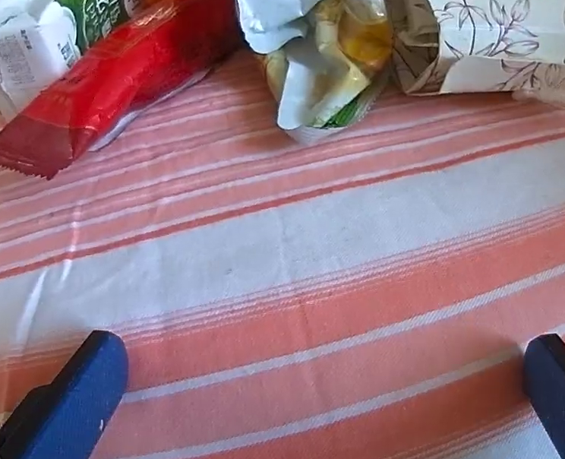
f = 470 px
(1) Compute the depth of point (221,148) in camera coordinates. I need it in cm.
Solution: 15.1 centimeters
(2) What distance is there between point (297,14) and point (481,6)? I need it in cm.
Solution: 6.0 centimeters
(3) how about point (289,348), is it farther than 30 centimeters from the camera
Solution: no
(4) How far does point (155,208) lie from the point of view of this shot? I need it in cm.
Solution: 14.0 centimeters
(5) Depth check: which is nearer the camera, point (297,14) or point (481,6)?
Solution: point (481,6)
